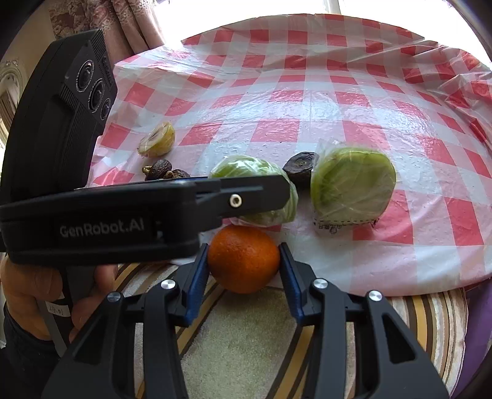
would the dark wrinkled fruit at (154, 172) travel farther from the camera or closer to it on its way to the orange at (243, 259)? closer
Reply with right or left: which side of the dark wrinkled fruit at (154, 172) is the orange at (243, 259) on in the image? right
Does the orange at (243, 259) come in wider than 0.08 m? no
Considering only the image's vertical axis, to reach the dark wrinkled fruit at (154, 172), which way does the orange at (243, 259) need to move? up
